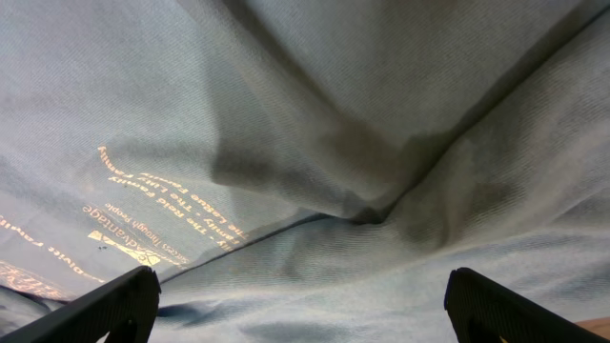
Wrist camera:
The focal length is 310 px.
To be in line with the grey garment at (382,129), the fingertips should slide 2.8 centimeters to the right.
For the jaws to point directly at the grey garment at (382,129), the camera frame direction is up.
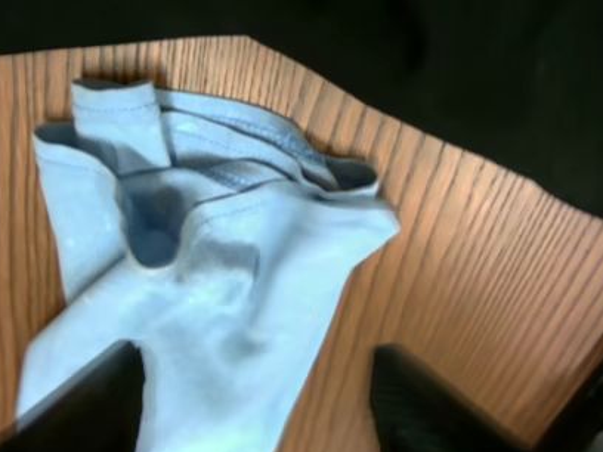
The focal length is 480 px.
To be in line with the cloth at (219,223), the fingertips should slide 1.7 centimeters to the left.
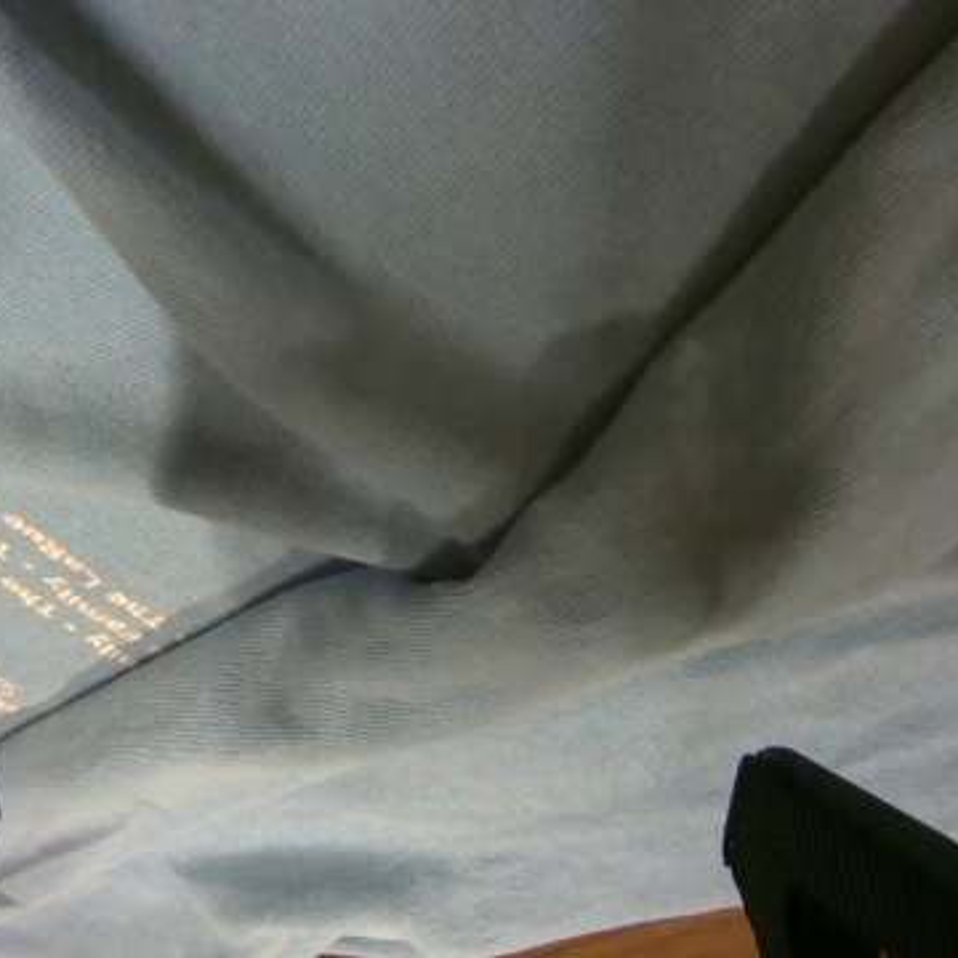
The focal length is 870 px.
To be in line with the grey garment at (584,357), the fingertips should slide 2.9 centimeters to the right.
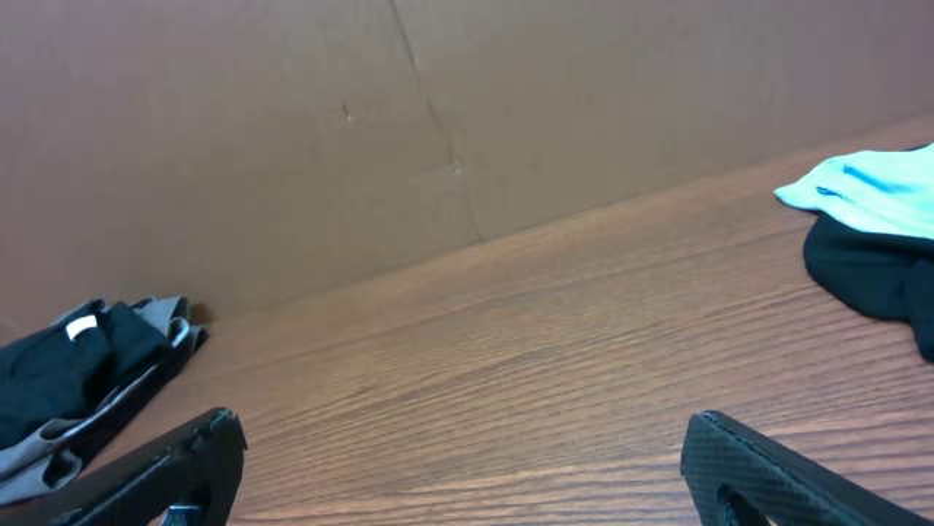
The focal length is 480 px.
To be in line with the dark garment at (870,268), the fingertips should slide 28.6 centimeters to the right.
